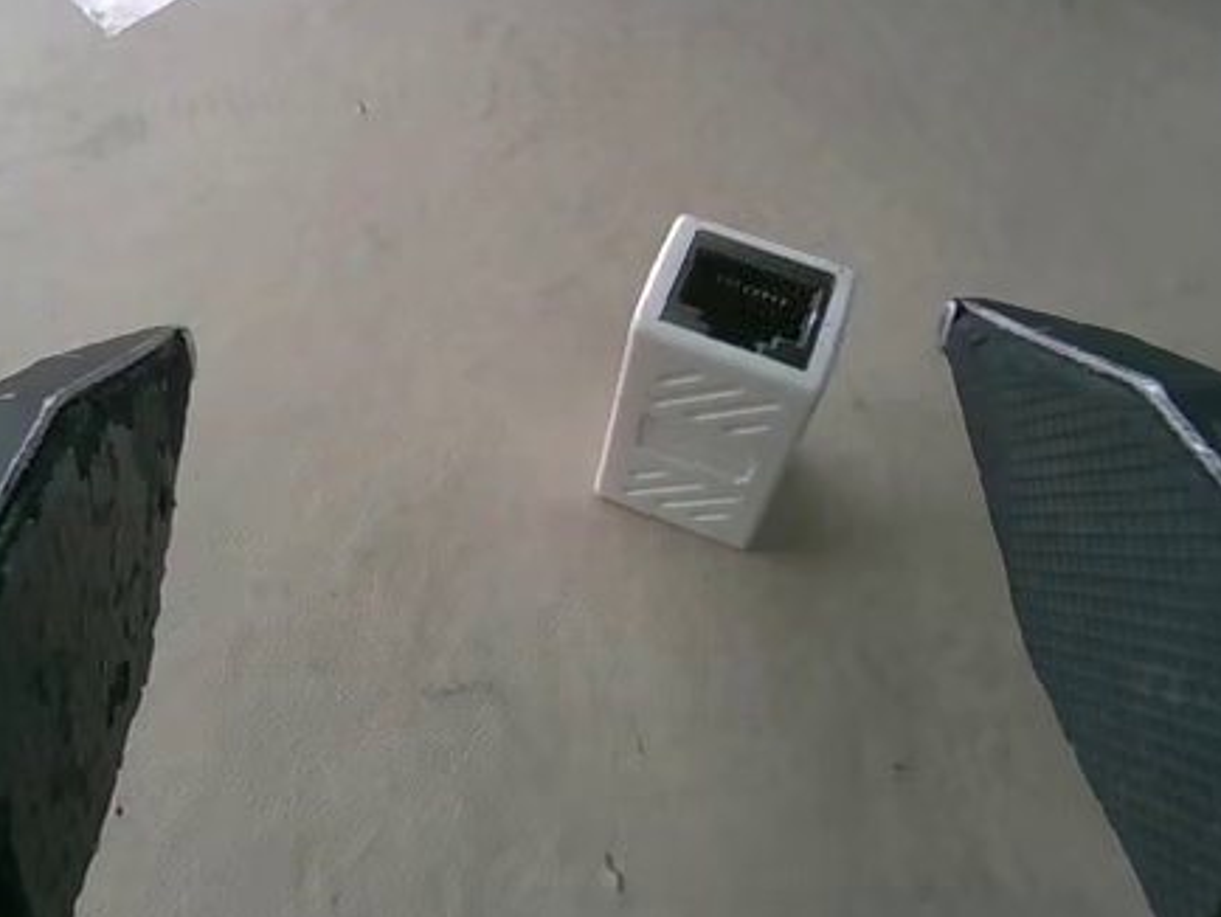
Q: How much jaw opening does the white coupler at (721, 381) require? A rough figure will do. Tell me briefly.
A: Roughly 2 cm.
